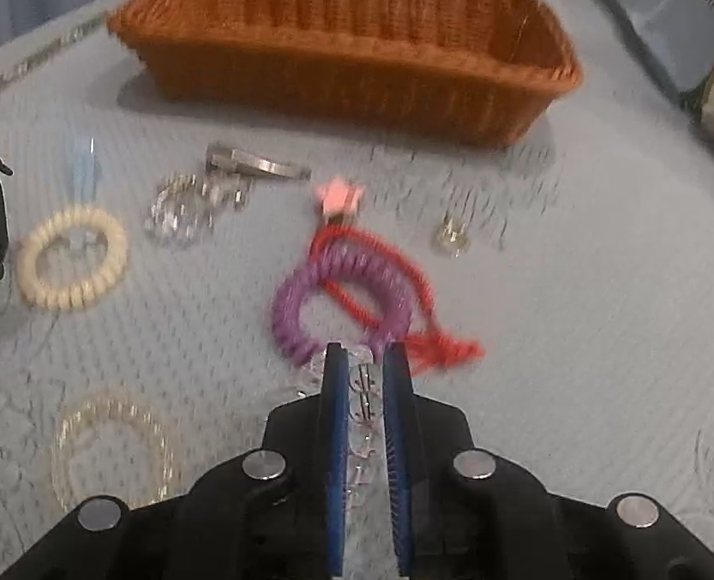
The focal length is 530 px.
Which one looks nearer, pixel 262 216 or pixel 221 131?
pixel 262 216

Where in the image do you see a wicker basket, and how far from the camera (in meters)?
(352, 56), 0.250 meters

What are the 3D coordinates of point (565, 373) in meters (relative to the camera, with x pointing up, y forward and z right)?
(-0.035, 0.200, 0.083)

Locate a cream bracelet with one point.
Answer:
(74, 258)

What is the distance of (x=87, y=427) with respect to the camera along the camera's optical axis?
16.8 centimetres

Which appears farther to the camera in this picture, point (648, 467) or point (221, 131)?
point (221, 131)

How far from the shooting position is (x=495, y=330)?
0.212 meters

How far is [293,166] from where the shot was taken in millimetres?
273

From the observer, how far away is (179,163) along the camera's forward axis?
0.276 m

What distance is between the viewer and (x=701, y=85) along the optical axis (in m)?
0.426

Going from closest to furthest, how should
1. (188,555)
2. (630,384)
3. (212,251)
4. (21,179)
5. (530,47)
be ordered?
(188,555)
(630,384)
(212,251)
(21,179)
(530,47)

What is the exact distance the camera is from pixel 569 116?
0.367 metres

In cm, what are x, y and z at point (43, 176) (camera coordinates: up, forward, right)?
(6.1, 26.2, -18.2)

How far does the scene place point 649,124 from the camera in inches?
15.47

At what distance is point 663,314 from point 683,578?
0.211 meters

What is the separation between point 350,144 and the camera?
0.978 feet

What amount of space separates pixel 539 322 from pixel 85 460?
0.613 ft

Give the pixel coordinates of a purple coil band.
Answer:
(318,305)

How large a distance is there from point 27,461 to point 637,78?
61.2 centimetres

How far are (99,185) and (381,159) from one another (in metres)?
0.159
